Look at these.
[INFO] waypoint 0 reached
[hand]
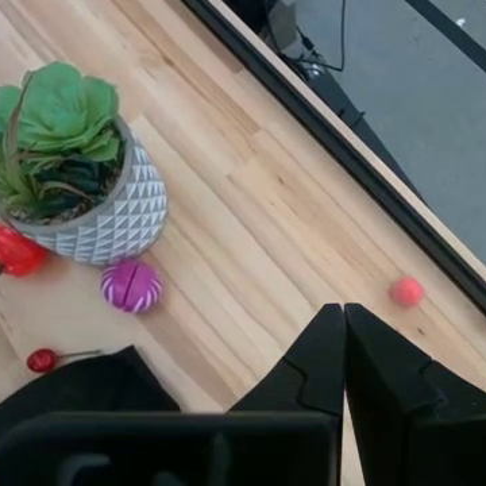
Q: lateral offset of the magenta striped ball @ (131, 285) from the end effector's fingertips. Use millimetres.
The lateral shift required before the jaws line up with the magenta striped ball @ (131, 285) is 175mm to the left.
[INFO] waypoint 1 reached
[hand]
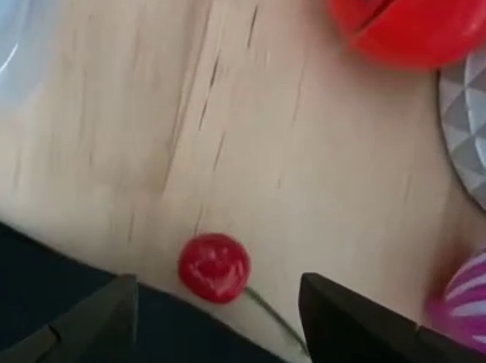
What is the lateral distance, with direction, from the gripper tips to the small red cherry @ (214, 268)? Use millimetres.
With respect to the gripper tips, the lateral displacement of the small red cherry @ (214, 268) is 1mm to the left.
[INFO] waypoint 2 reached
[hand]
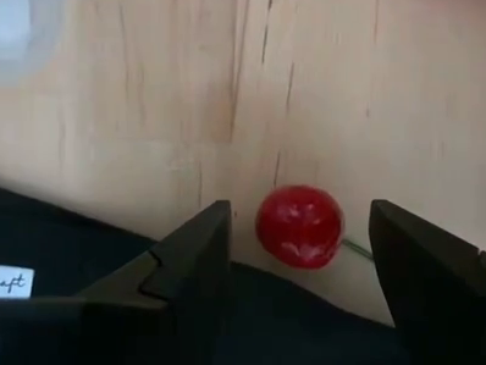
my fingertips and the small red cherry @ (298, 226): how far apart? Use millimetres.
Right now, the small red cherry @ (298, 226) is 4mm from the gripper tips.
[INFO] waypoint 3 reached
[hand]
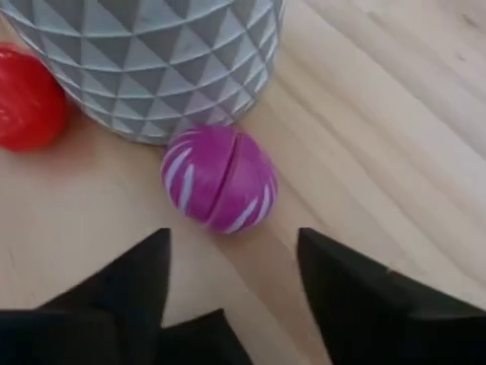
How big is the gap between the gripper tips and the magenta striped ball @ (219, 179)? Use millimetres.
The distance separating the magenta striped ball @ (219, 179) from the fingertips is 36mm.
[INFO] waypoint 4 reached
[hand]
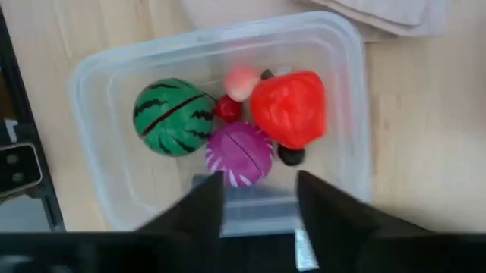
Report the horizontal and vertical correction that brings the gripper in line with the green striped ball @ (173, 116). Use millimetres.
The sideways and vertical offset from the gripper's axis to the green striped ball @ (173, 116) is 56mm to the left and 12mm up.
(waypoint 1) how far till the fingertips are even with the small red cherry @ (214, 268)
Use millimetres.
Projected onto the approach axis, the distance from the fingertips to the small red cherry @ (214, 268) comes to 24mm.
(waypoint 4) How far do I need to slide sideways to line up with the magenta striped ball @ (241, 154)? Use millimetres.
Seen from the wrist camera, the magenta striped ball @ (241, 154) is offset from the fingertips by 10mm to the left.
